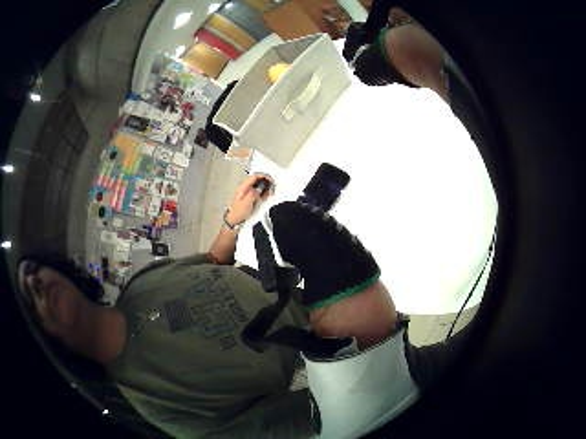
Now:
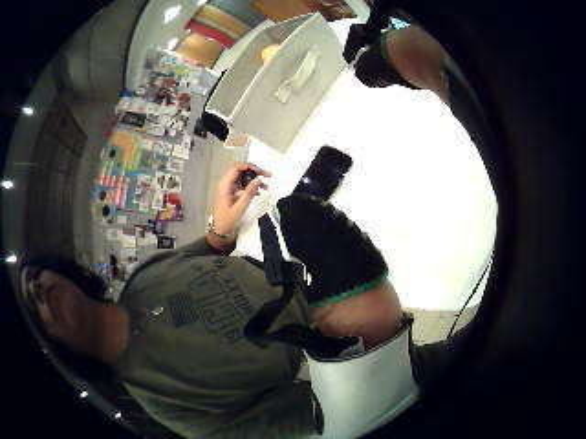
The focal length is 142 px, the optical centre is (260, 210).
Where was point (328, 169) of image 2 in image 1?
[327, 184]
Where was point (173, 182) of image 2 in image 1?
[170, 188]
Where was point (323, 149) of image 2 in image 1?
[323, 165]
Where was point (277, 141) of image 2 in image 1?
[280, 156]
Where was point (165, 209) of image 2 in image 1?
[161, 215]
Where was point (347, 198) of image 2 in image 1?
[346, 210]
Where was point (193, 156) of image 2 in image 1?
[192, 164]
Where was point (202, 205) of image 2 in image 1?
[198, 214]
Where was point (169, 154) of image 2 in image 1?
[169, 161]
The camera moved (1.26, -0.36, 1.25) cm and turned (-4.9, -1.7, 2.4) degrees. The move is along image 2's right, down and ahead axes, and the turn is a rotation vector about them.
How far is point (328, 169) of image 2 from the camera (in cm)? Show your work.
In image 1: (327, 184)
Lens distortion: too large to triangulate
Depth ~ 21.1 cm
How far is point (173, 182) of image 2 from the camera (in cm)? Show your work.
In image 1: (170, 188)
Lens distortion: too large to triangulate
Depth ~ 222.7 cm
